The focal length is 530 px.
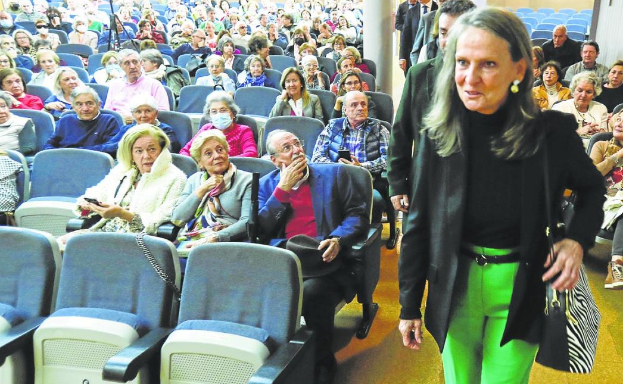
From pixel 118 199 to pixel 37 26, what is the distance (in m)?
7.35

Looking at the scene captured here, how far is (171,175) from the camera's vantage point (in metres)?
2.87

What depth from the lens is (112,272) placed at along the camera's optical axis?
1965 millimetres

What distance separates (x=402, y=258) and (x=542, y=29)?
956 centimetres

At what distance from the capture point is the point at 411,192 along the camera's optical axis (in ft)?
4.57

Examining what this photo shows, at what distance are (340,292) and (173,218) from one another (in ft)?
3.16

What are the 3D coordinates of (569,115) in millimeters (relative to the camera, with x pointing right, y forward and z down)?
(530, 1119, -159)

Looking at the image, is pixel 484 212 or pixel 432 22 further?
pixel 432 22

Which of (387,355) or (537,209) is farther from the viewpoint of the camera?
(387,355)

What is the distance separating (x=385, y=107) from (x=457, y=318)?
119 inches

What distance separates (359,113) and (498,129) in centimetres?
236

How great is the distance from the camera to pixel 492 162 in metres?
1.14

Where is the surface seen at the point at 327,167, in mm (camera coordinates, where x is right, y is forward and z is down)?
(75, 2555, -117)

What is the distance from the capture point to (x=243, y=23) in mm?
9064

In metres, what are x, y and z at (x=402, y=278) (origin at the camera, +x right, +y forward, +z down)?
(0.22, 1.29, 0.21)

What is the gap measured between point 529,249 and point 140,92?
160 inches

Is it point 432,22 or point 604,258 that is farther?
point 432,22

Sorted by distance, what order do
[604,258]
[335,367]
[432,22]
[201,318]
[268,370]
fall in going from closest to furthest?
[268,370]
[201,318]
[335,367]
[604,258]
[432,22]

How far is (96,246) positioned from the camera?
6.46 ft

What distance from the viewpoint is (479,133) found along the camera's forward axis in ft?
3.74

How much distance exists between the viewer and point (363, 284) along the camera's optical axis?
2429 mm

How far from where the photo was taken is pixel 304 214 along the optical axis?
8.40ft

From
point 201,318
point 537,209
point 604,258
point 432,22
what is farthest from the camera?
point 432,22
